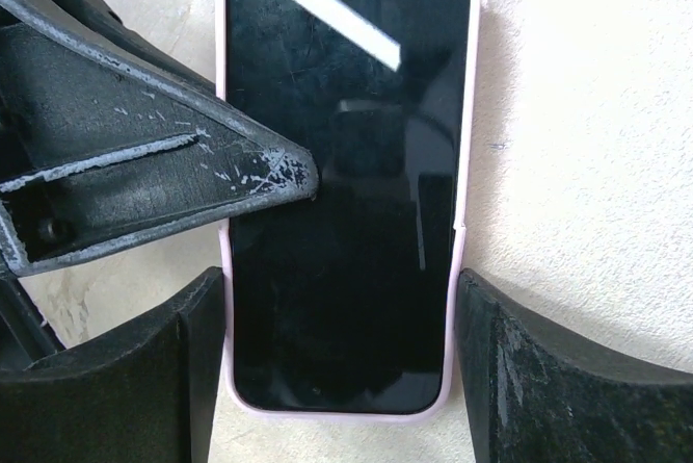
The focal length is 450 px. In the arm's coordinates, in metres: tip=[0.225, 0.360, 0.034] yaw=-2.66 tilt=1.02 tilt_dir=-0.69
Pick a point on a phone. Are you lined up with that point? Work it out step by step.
Phone: pixel (346, 236)
Going straight down, the gripper lands at: (343, 278)
Error right in the picture ≈ 0.006 m
Error up in the picture ≈ 0.014 m
Picture right, in the arm's axes = (cos(yaw), sin(yaw)) = (cos(-2.66), sin(-2.66)) = (-0.886, -0.463)
Picture up, in the arm's axes = (-sin(yaw), cos(yaw)) = (0.463, -0.886)
Move = error right * picture right + error up * picture up = 0.006 * (-0.886, -0.463) + 0.014 * (0.463, -0.886) = (0.001, -0.015) m
New position = tip + move = (0.225, 0.360) + (0.001, -0.015) = (0.226, 0.345) m
Distance to move = sqrt(0.001^2 + (-0.015)^2) = 0.015 m
Lined up (within 0.02 m)? 0.015 < 0.02, so yes
